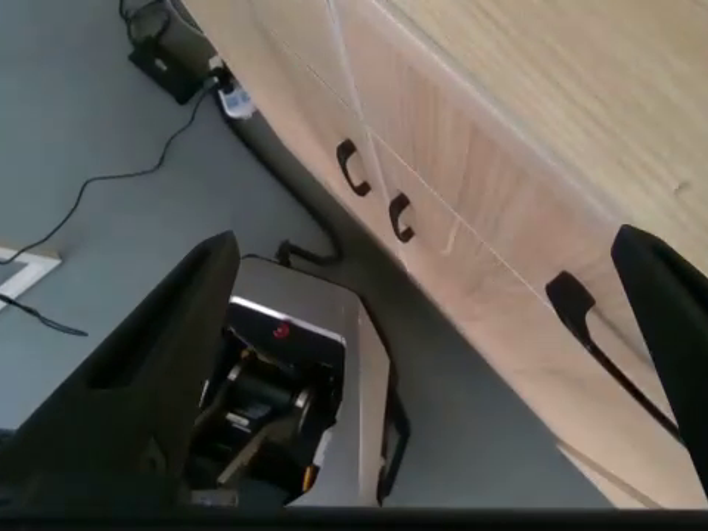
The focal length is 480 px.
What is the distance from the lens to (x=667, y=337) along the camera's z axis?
0.304ft

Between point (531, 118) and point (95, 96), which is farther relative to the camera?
point (95, 96)

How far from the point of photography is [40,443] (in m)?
0.068

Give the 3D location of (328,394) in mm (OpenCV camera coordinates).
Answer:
(-48, 258, 970)

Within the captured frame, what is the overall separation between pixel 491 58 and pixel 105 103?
127.9 centimetres

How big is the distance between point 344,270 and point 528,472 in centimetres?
58.4

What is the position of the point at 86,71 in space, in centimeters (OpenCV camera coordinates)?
(-66.2, -48.4, 124.2)

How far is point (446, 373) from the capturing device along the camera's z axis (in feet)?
3.352

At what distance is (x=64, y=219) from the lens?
3.889ft

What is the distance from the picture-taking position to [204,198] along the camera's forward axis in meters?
1.156

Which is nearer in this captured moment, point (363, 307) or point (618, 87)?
point (618, 87)

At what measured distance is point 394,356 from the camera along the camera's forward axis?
40.96 inches

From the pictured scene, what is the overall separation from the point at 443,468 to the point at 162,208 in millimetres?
865

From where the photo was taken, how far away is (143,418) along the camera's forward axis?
0.073 meters

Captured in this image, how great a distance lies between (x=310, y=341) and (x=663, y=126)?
853mm

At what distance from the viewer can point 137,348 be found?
8.6cm

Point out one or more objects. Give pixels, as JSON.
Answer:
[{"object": "drawer fronts", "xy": [486, 176]}]

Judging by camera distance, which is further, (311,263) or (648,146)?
(311,263)
